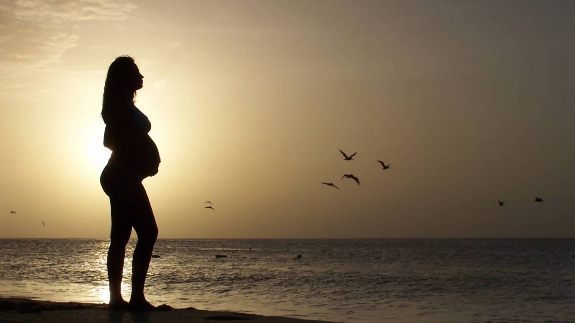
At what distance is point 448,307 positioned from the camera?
19.2 m

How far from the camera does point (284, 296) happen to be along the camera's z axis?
2041 centimetres

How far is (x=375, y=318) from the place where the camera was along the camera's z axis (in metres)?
14.9

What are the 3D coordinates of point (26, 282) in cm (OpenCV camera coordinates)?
(-923, 430, 2042)

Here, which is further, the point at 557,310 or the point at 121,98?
the point at 557,310

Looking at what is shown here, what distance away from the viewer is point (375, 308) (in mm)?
17562

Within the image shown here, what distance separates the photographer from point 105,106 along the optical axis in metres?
4.86

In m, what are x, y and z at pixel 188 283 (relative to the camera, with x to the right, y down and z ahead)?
(-4.25, 5.22, 24.73)

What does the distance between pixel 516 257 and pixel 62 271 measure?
60036 millimetres

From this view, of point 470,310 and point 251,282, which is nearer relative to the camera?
point 470,310

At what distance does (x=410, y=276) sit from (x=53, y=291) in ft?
77.7

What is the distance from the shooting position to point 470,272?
142 ft

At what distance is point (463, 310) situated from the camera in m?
18.5

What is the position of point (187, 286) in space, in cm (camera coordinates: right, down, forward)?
(-393, 494, 2273)

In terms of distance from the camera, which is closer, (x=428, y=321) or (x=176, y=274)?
(x=428, y=321)

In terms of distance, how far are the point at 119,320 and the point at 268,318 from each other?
1.27 meters

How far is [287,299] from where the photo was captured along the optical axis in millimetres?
19156

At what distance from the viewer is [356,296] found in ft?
70.9

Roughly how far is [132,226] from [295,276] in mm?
28449

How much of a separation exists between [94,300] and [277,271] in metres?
24.1

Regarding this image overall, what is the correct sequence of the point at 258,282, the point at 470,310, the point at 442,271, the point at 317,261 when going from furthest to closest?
1. the point at 317,261
2. the point at 442,271
3. the point at 258,282
4. the point at 470,310

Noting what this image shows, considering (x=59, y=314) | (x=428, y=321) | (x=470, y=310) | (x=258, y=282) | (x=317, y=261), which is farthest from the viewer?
(x=317, y=261)

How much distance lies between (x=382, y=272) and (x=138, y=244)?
119 ft
